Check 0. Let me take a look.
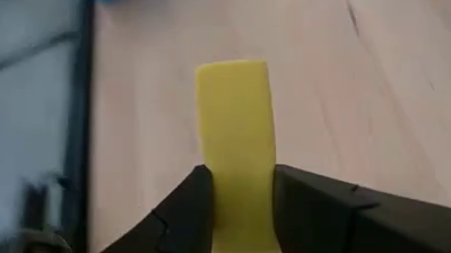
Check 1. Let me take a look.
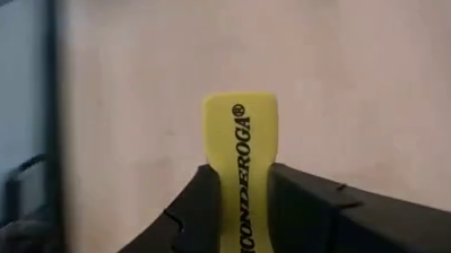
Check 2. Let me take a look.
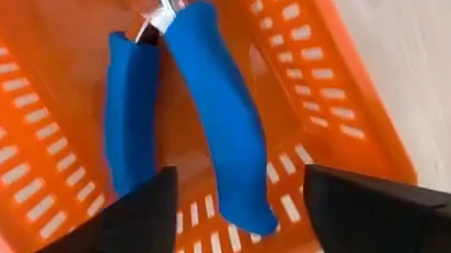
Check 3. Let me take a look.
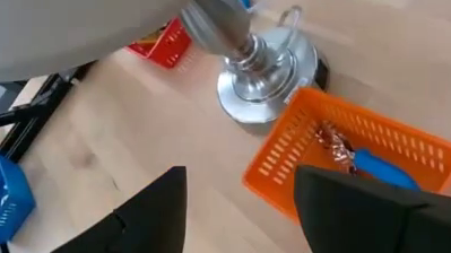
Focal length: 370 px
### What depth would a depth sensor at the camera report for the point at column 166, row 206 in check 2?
8.5 cm

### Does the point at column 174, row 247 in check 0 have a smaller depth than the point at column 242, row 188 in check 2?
yes

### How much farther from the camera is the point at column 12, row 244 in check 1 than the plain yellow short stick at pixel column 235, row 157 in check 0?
14.8 cm

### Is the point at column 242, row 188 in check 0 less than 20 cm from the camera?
yes

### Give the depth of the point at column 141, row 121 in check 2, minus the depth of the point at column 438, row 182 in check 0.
-7.7 cm

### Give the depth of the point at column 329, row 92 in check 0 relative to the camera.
25.3 cm

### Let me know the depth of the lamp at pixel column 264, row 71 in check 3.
40.0 cm

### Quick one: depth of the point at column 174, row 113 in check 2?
15.1 cm

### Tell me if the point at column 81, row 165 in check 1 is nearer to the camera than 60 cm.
yes

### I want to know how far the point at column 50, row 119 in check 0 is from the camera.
34.2 cm

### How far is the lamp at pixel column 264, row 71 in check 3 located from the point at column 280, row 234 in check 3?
17.1 cm

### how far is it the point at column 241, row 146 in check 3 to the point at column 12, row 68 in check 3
28.8 cm

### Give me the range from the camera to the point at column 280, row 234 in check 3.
37.5 cm

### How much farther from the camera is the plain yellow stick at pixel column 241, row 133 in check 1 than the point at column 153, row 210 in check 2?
2.5 cm

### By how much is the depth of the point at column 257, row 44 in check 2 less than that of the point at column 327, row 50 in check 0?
12.1 cm

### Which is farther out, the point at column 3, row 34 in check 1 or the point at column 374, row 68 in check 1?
the point at column 3, row 34 in check 1

